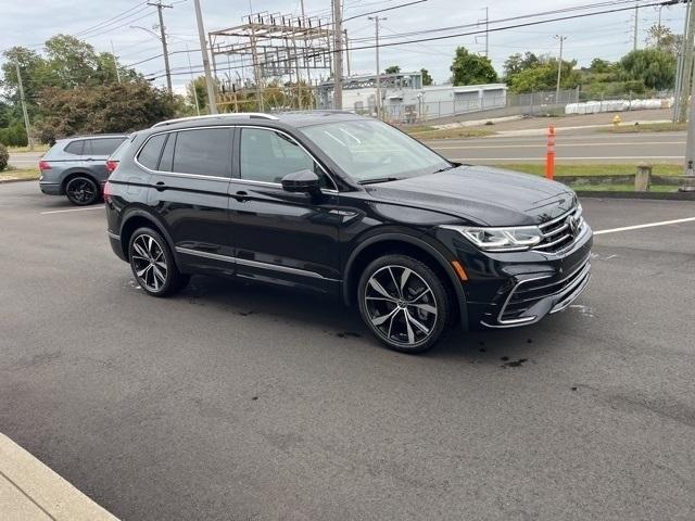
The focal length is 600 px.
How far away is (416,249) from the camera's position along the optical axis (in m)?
4.39

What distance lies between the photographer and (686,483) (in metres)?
2.89

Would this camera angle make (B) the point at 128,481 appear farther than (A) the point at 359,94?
No

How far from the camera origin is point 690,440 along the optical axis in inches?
127

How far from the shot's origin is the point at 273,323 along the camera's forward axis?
544 cm

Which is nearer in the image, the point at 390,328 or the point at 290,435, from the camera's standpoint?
the point at 290,435

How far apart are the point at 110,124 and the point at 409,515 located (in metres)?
25.4

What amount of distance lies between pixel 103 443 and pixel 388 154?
3251 mm

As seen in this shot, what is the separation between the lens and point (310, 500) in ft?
9.65

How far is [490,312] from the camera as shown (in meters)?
4.12

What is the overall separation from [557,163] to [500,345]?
14466 mm

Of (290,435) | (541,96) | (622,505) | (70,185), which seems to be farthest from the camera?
(541,96)

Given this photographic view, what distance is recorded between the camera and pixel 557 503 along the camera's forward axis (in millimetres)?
2812

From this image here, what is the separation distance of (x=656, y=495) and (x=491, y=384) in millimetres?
1326

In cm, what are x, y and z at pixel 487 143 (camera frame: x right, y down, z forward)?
(693, -580, 2983)

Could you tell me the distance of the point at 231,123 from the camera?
17.9 feet

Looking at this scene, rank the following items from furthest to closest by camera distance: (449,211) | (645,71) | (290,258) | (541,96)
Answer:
(645,71), (541,96), (290,258), (449,211)

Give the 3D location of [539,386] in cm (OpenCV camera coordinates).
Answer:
(126, 83, 395)

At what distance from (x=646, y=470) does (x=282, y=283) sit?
10.2ft

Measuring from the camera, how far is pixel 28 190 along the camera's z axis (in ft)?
66.1

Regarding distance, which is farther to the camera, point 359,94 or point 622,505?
point 359,94

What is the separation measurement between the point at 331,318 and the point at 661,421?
2855 mm

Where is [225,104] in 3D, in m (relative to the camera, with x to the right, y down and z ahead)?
(-6.59, -8.41, 32.38)
